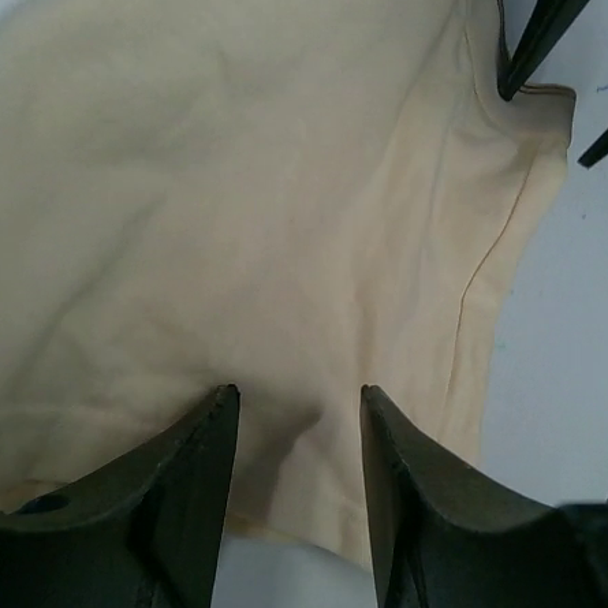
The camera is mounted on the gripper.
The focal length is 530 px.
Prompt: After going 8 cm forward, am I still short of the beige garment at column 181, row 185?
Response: Nope.

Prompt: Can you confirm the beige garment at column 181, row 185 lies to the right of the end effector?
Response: Nope.

